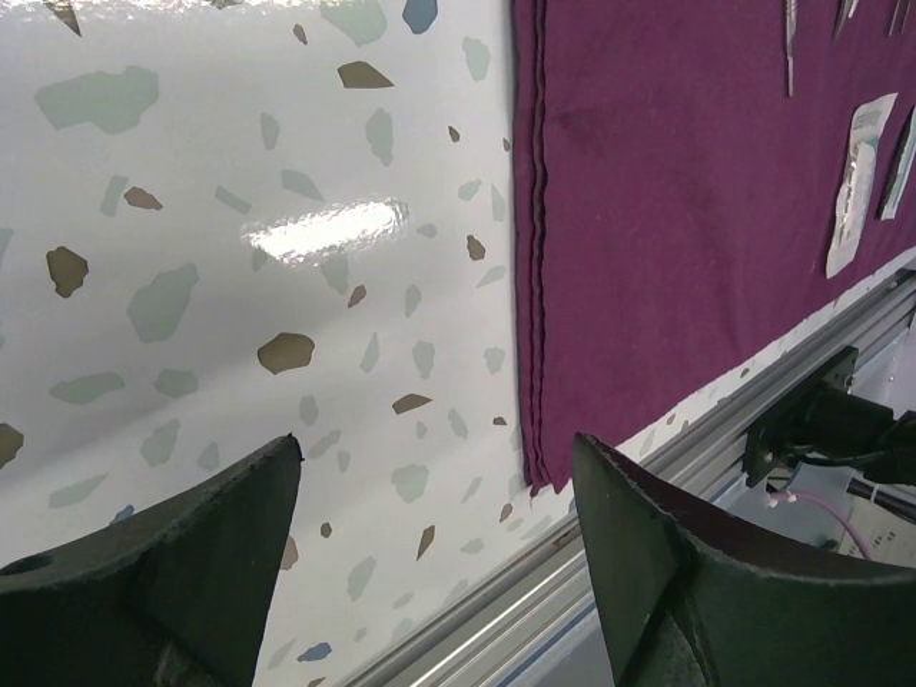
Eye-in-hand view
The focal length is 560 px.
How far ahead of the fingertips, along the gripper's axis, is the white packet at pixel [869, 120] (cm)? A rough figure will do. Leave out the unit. 31
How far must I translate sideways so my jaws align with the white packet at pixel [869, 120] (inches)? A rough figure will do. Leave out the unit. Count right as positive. +12
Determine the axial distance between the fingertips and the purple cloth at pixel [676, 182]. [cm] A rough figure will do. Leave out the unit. 17
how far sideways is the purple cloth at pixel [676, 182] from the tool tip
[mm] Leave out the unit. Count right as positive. +114
